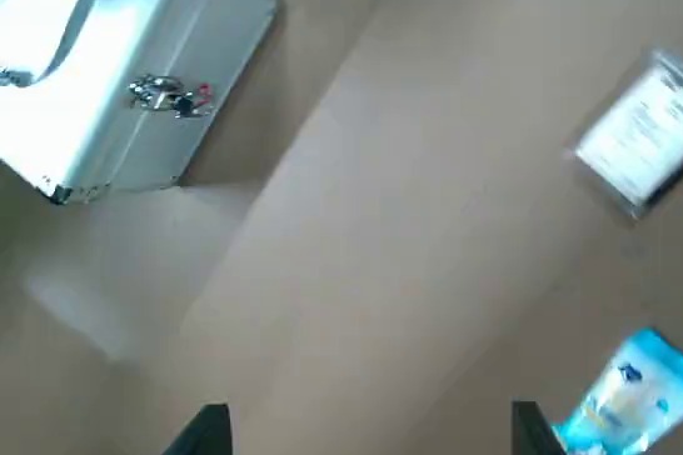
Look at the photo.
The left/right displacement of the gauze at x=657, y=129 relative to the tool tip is 22.3 centimetres right.
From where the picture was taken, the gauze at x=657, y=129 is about 40.6 centimetres away.
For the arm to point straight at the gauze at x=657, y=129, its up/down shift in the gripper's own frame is 11.7 centimetres up.
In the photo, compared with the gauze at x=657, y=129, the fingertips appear lower.
